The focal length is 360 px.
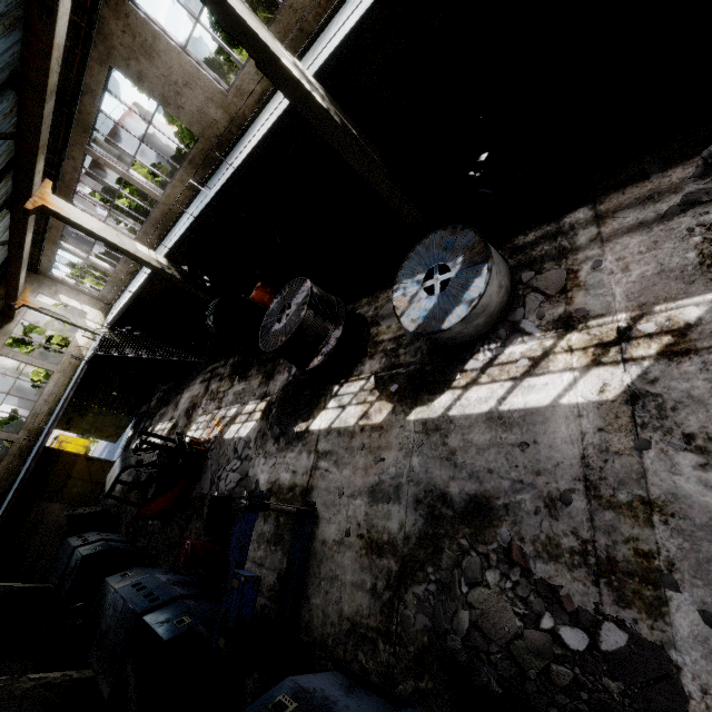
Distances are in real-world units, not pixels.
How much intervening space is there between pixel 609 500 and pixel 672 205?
427 cm

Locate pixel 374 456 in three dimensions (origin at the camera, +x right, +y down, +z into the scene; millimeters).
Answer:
(369, 2024, 7156)

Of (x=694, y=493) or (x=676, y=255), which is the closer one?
(x=694, y=493)

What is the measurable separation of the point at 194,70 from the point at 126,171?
5.57 meters

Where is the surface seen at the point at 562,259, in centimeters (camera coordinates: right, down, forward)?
(349, -163, 602)

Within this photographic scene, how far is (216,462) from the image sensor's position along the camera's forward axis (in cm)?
1212

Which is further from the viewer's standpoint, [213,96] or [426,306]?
[213,96]

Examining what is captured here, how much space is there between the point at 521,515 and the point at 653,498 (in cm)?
149

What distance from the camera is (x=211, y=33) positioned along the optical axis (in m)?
8.93

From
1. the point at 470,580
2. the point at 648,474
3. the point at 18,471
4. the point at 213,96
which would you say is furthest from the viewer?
the point at 18,471

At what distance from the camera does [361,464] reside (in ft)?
24.0

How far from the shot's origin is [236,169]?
368 inches

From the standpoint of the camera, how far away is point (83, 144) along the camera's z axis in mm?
12414

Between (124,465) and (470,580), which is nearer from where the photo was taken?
(470,580)

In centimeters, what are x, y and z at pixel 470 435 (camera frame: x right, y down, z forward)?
(188, 131, 586)

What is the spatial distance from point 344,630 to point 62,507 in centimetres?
2153

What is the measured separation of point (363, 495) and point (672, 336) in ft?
17.8

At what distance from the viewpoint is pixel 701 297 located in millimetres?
4426

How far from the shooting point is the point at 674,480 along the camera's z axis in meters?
3.90

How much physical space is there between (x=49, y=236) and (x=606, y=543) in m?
23.9

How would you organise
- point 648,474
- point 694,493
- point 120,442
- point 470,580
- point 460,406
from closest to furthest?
point 694,493, point 648,474, point 470,580, point 460,406, point 120,442

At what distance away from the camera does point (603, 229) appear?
18.8ft

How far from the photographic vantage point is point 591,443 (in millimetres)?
4605
